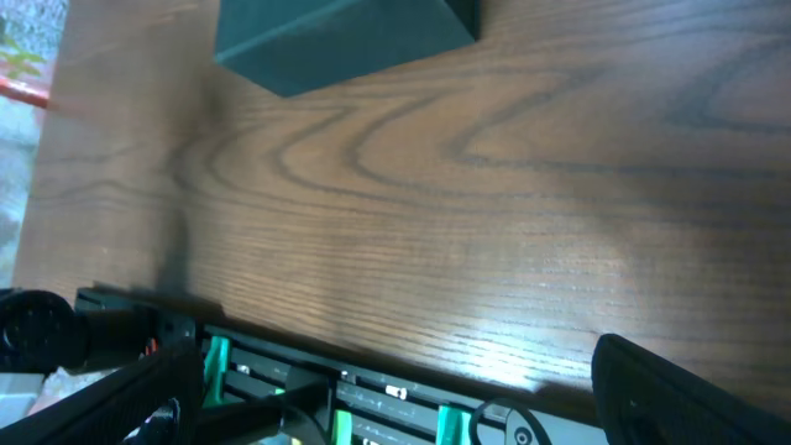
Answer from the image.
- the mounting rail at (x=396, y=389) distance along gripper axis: 0.13 meters
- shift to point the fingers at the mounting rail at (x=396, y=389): right 0.00 meters, down 0.15 meters
